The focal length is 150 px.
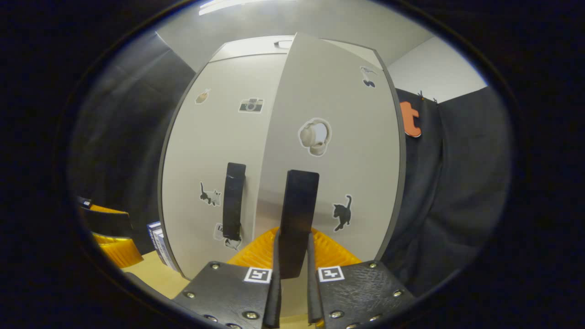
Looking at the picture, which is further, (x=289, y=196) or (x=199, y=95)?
(x=199, y=95)

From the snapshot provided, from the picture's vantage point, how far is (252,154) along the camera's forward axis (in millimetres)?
250

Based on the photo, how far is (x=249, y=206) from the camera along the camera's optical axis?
0.800ft

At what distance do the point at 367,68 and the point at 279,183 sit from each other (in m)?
0.385

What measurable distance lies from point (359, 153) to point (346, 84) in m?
0.167

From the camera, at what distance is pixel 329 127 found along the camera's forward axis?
0.232 metres

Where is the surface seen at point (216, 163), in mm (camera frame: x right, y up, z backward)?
(-146, 10, -250)

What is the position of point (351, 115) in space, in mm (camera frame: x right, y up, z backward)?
(103, 106, -232)

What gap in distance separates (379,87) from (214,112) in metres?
0.375

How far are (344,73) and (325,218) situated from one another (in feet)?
1.098

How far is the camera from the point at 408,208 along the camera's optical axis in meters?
0.626

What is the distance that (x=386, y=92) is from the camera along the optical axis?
0.245m

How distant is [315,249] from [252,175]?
0.183 m

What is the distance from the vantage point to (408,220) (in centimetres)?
61.9

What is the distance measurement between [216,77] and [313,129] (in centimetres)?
30.5

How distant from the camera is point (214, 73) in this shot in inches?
10.72

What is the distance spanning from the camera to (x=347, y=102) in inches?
9.21

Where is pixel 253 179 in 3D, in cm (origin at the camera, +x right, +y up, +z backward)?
(-6.9, -2.2, -24.7)

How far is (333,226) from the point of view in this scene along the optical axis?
0.727 ft

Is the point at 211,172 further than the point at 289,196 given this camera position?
Yes
